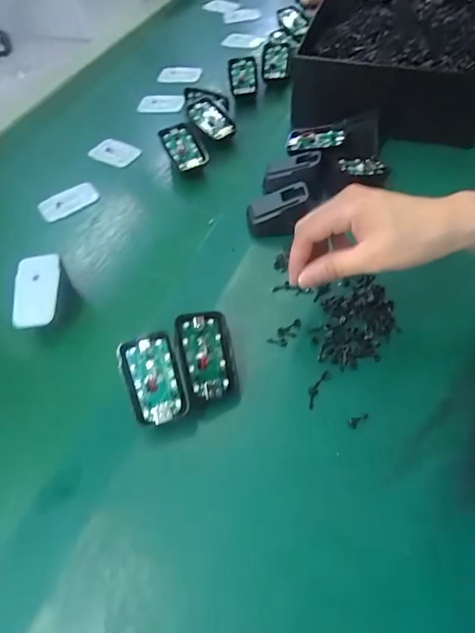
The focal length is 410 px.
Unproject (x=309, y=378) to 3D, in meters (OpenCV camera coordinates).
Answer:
(0.061, 0.053, 0.347)

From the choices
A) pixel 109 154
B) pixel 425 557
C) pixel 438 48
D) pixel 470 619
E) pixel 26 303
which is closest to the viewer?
pixel 470 619

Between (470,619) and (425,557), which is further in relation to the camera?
(425,557)

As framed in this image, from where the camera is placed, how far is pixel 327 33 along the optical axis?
527 mm

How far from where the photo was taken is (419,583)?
259 millimetres

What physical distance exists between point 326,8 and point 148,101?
27.9 cm

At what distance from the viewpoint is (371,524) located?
0.950ft

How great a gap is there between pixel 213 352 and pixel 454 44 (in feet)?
1.515

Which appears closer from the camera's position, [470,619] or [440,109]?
[470,619]

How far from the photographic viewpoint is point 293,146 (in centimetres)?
48.9

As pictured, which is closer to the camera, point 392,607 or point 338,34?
point 392,607

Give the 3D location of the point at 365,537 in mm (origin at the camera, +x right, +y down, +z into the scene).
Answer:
(89, 154, 285)

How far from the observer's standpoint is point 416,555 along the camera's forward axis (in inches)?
10.63

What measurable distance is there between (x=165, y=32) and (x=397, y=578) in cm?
92.9

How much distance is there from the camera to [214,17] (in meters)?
0.816

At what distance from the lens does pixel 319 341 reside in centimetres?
35.6

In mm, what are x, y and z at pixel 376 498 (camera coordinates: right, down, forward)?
(102, 133, 300)

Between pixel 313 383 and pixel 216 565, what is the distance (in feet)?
0.503

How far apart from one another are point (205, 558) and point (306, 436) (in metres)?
0.116

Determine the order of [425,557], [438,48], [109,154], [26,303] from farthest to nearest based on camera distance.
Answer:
[109,154], [438,48], [26,303], [425,557]

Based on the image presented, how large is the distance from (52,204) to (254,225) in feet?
0.854

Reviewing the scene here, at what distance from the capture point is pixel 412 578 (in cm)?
26.2

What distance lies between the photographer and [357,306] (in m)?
0.378
